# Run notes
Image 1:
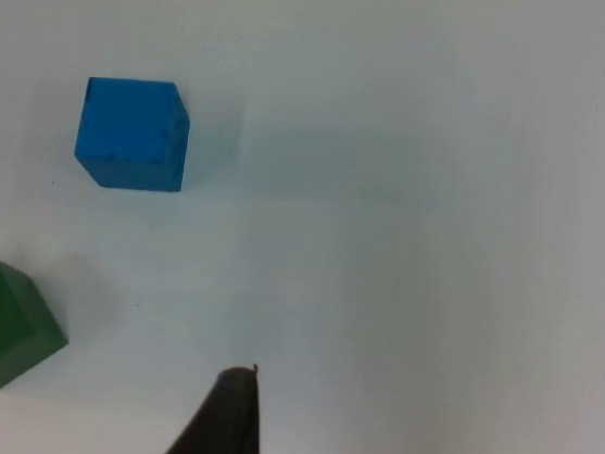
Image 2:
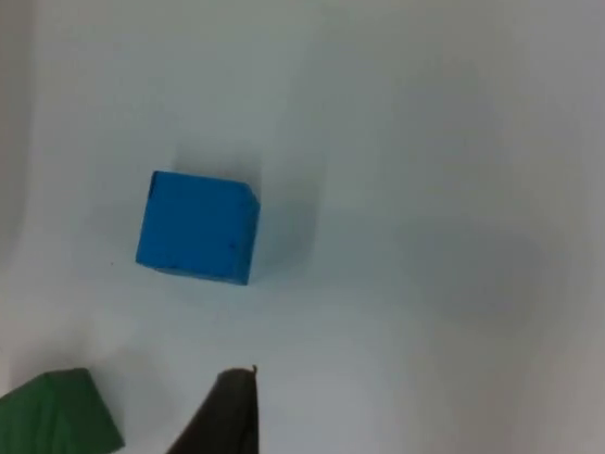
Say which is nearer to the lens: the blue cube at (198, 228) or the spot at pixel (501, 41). The blue cube at (198, 228)
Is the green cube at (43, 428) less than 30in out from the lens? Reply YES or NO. YES
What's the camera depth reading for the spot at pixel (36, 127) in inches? 15.8in
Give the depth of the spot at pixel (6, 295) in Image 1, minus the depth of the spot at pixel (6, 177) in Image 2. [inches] -2.1in
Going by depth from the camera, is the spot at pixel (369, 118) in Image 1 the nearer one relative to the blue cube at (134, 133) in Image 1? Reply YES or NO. NO
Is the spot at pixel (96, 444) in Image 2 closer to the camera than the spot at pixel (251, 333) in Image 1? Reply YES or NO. YES
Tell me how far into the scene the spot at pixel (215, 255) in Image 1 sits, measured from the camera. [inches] 15.7in
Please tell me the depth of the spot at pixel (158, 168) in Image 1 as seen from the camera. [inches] 14.6in
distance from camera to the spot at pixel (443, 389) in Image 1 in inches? 14.7in
